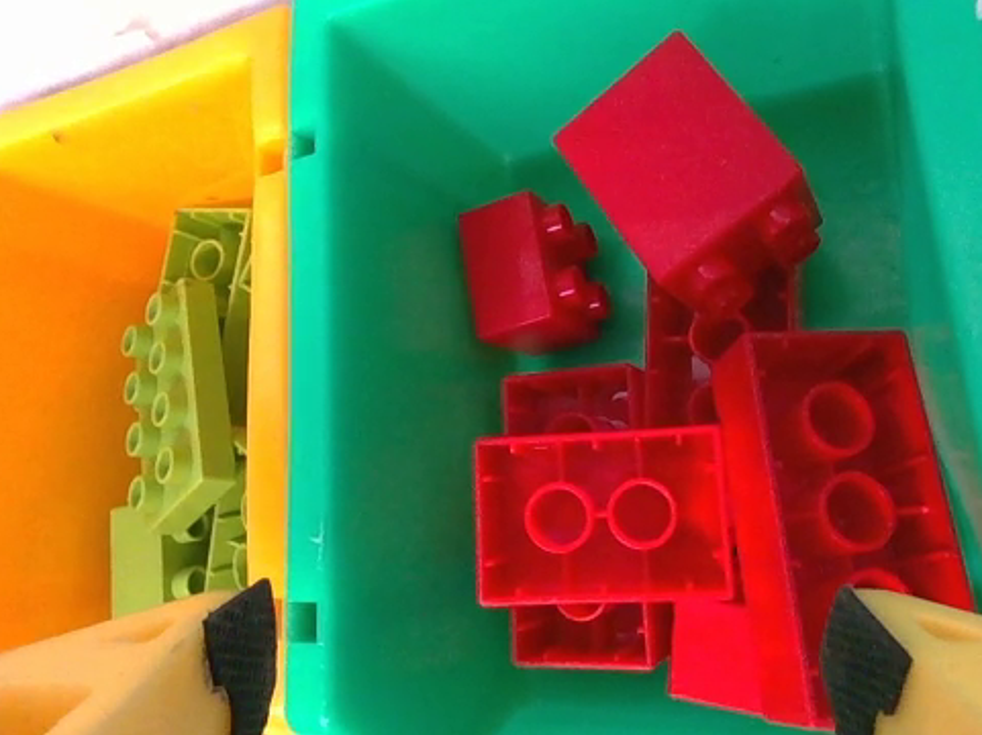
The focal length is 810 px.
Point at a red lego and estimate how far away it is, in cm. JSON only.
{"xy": [533, 299], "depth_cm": 18.6}
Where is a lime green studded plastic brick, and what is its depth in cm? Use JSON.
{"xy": [180, 435], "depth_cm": 20.7}
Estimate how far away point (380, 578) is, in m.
0.15
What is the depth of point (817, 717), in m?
0.13
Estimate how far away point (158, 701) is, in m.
0.07
